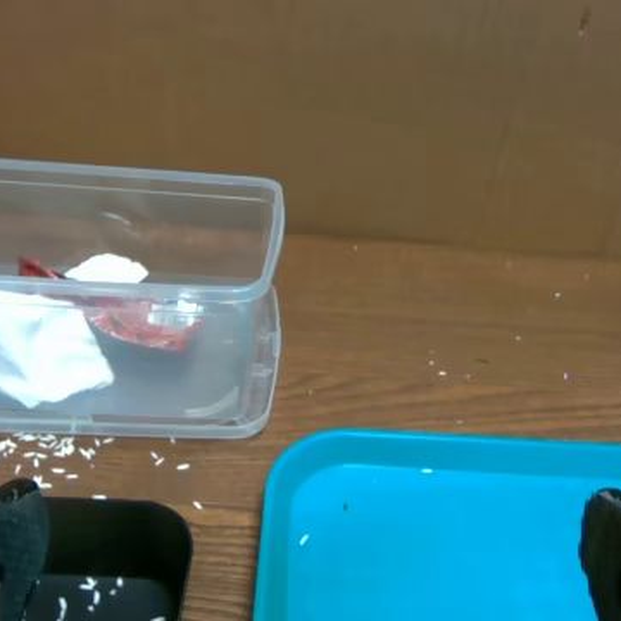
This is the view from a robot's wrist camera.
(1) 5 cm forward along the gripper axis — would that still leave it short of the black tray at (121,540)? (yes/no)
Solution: yes
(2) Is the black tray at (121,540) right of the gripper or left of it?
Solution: left
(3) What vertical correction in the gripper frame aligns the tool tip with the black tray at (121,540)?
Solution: 12.6 cm down
